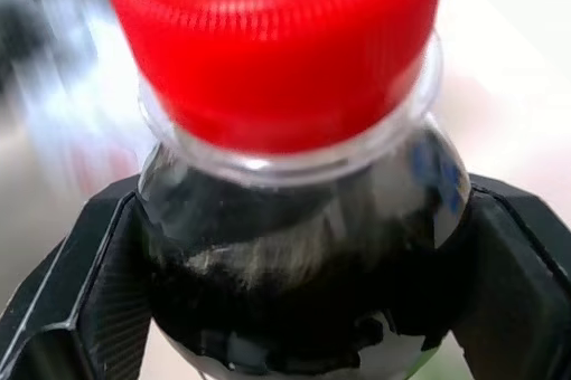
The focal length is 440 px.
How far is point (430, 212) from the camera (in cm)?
6.6
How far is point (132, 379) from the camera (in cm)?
7.2
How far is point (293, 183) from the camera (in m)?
0.061
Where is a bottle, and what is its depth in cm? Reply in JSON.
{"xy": [305, 187], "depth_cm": 6.1}
